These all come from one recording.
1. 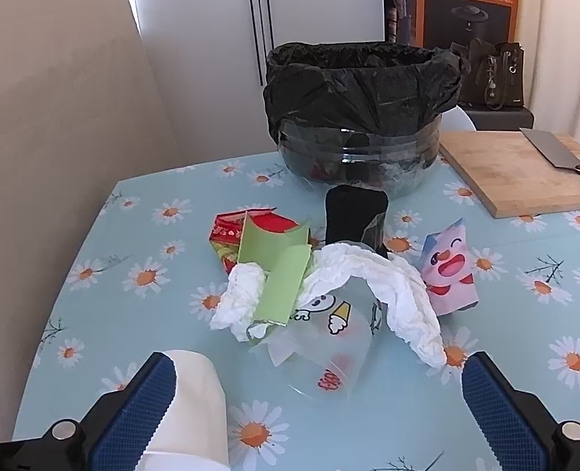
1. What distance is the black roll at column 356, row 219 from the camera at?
349 mm
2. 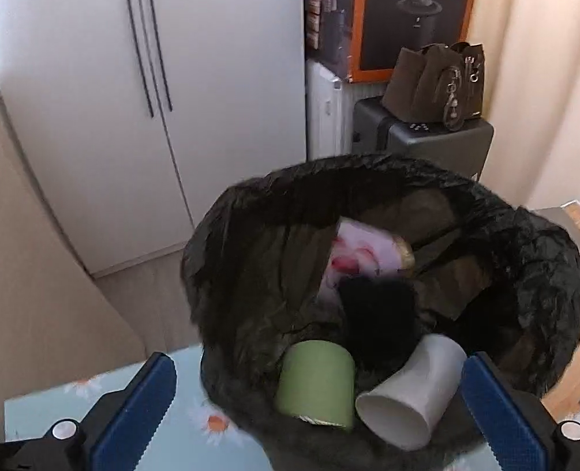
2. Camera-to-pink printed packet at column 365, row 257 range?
322 mm
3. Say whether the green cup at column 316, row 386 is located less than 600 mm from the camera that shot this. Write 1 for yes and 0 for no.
1
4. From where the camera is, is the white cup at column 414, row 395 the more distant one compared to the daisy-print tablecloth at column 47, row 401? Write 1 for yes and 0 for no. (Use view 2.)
0
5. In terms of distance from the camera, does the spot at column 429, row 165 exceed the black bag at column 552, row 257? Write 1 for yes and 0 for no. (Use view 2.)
1
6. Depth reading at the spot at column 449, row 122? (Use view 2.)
858 mm
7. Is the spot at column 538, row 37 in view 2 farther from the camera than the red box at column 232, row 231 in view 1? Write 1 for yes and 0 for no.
1
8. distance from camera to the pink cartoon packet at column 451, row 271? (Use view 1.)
287 mm
